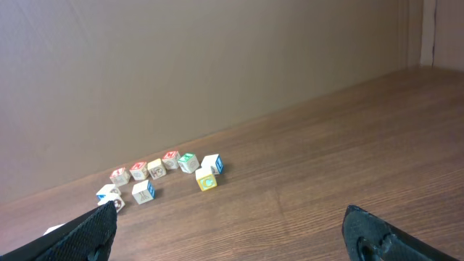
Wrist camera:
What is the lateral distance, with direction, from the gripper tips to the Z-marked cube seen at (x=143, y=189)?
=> Should be 16.4 cm to the left.
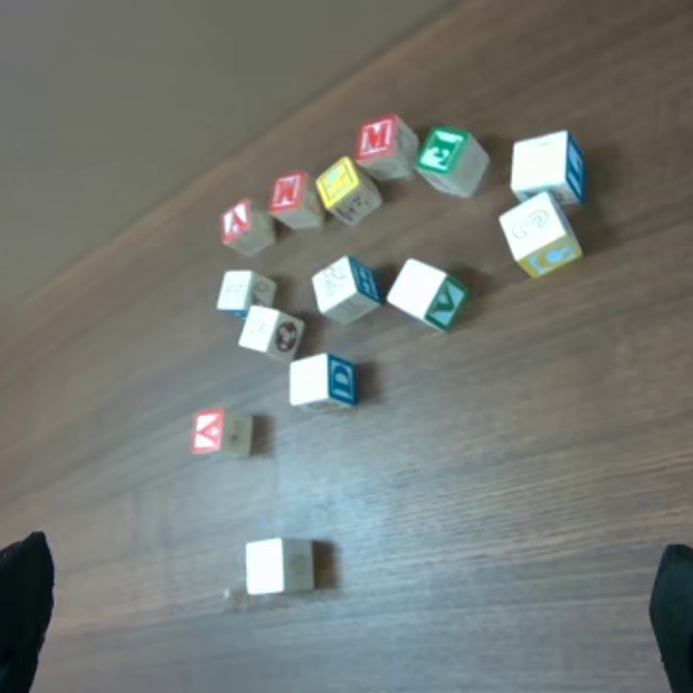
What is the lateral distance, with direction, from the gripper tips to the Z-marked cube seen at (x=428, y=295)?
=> Should be 4.2 cm to the right.
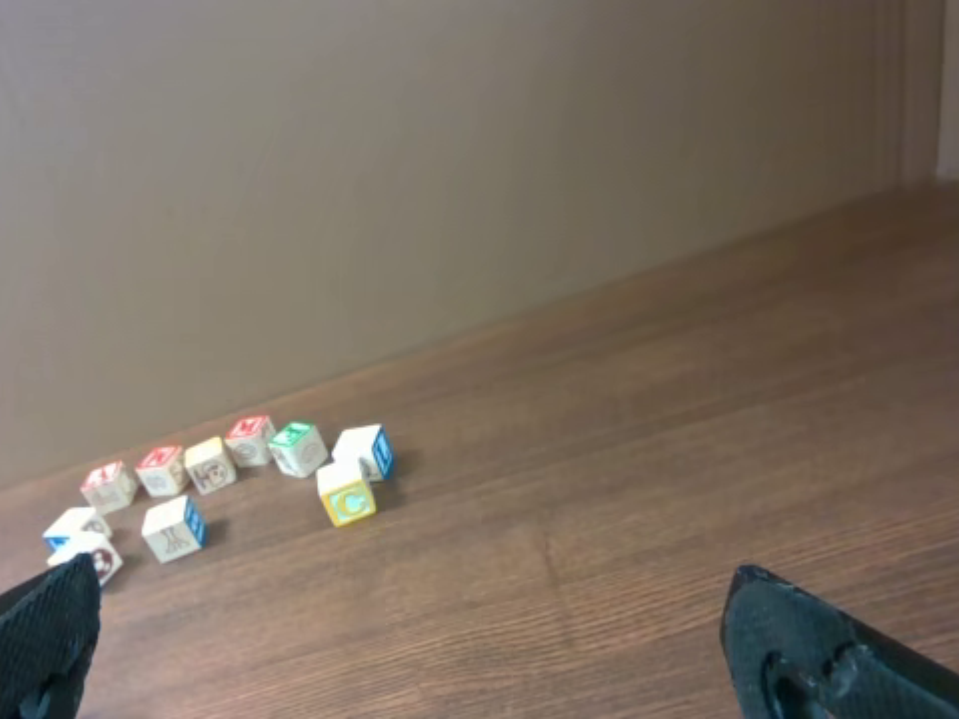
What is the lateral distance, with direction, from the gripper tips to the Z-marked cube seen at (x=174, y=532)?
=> Should be 16.5 cm to the left.
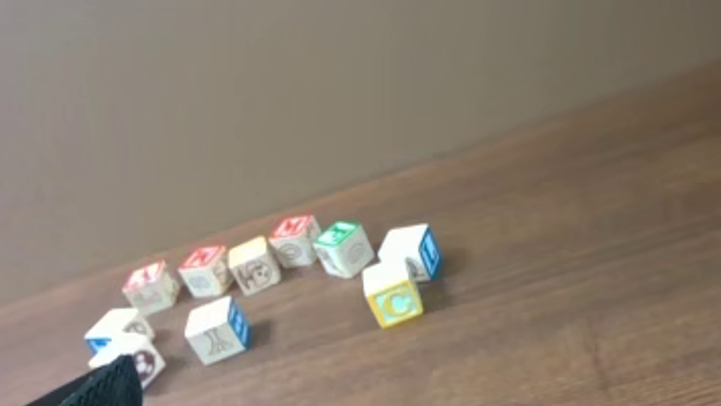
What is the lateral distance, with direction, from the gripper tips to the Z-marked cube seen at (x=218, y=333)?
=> Should be 16.4 cm to the left.
